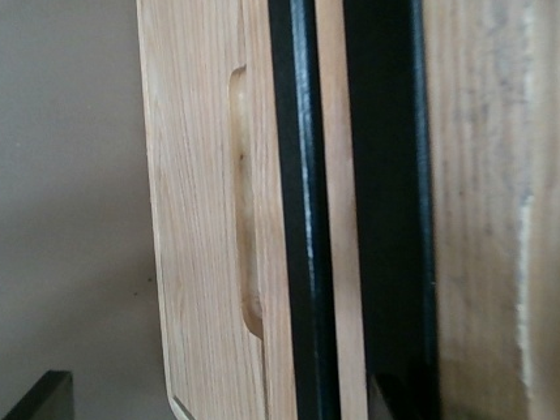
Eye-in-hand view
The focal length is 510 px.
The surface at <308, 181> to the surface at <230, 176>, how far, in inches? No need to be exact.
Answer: roughly 5 inches
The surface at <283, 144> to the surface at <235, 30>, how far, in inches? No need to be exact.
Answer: roughly 4 inches
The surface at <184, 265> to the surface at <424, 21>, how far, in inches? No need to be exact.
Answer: roughly 9 inches
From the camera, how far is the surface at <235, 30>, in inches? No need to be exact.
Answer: It's roughly 9 inches from the lens.
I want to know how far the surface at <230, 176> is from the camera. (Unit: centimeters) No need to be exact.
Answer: 26 centimeters from the camera.
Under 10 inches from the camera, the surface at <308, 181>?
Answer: Yes
